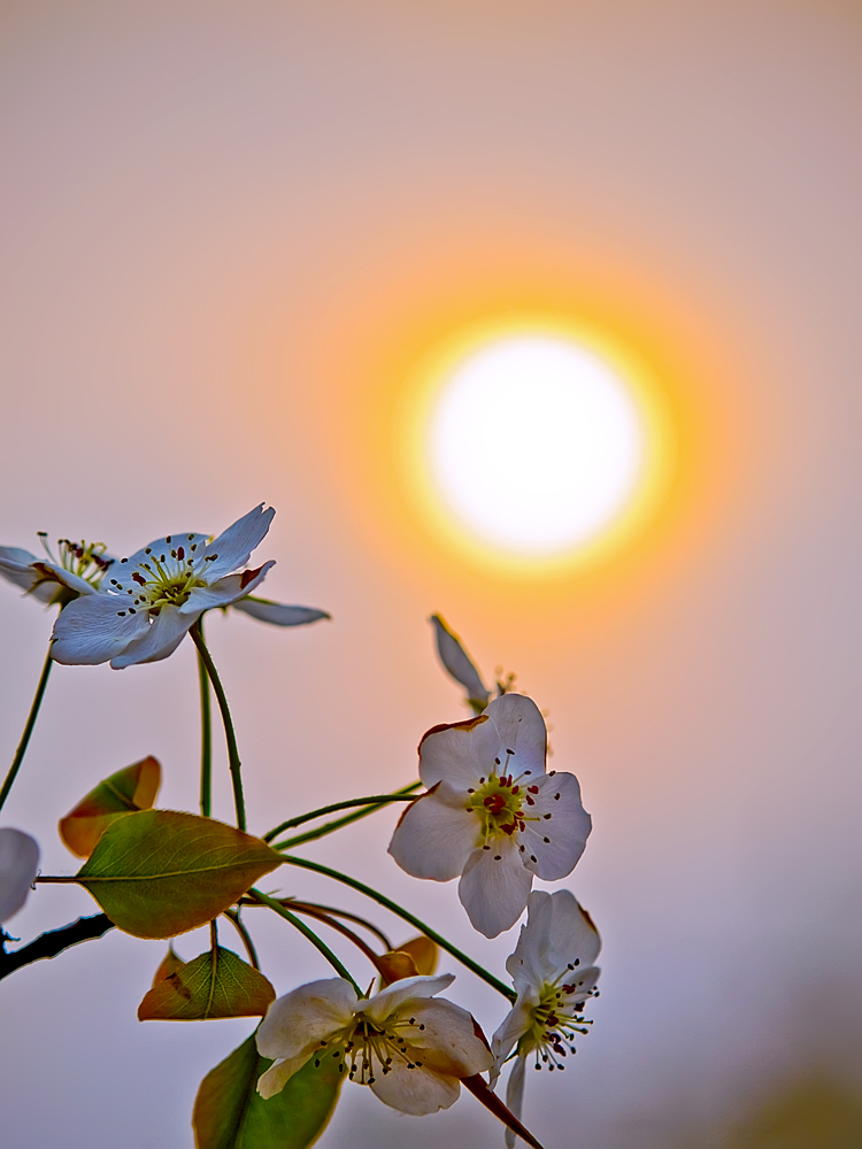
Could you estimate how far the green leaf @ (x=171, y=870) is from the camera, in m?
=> 0.184
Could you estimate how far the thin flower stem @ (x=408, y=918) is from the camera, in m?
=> 0.207
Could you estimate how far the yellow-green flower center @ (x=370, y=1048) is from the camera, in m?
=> 0.201
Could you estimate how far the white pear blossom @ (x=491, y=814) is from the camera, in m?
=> 0.210
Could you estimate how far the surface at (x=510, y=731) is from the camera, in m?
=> 0.209
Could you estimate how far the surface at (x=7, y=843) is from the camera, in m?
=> 0.175
